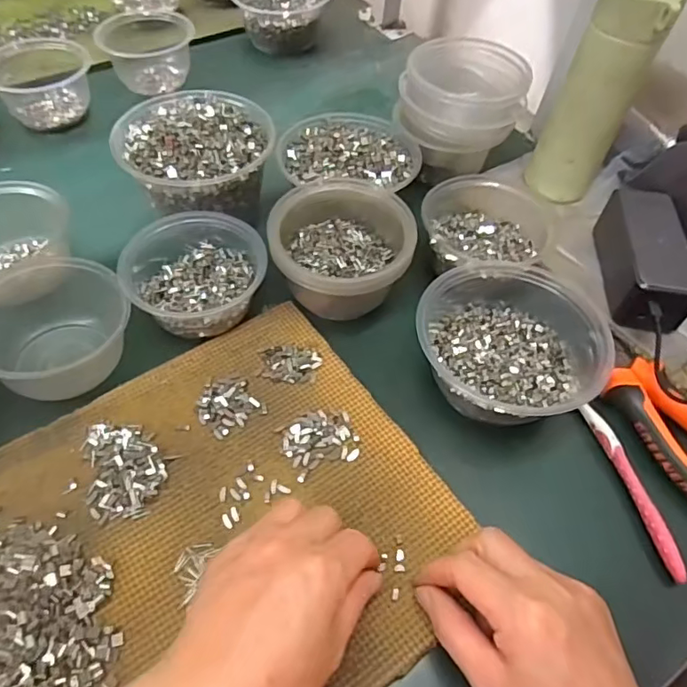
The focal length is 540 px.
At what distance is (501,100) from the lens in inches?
20.82

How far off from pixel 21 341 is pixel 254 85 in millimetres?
442

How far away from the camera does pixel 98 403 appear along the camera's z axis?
15.86 inches

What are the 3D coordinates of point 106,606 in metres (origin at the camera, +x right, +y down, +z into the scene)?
(-0.140, 0.155, 0.318)

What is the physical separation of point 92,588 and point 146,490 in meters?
0.064

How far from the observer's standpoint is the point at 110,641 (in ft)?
1.011

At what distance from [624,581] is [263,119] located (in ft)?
1.544

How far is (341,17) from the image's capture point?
0.800m

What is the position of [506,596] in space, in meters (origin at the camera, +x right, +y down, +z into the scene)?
(0.082, 0.128, 0.279)

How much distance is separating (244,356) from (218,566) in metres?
0.192

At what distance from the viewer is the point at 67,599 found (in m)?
0.316

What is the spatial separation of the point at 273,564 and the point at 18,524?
0.649ft

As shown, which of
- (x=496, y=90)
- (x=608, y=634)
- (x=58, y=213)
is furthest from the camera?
(x=496, y=90)

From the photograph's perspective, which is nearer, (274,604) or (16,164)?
(274,604)

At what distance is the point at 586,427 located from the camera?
41.5 centimetres

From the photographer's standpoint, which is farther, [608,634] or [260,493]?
[260,493]

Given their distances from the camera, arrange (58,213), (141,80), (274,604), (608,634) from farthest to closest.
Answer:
(141,80)
(58,213)
(608,634)
(274,604)

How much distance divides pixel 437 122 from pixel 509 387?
269mm

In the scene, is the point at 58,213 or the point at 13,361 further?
the point at 58,213

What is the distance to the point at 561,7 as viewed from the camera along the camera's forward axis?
0.648 metres

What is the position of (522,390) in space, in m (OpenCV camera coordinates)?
(0.132, 0.035, 0.408)

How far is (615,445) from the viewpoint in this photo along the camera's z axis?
0.396 meters

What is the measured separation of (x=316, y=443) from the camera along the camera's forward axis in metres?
0.387
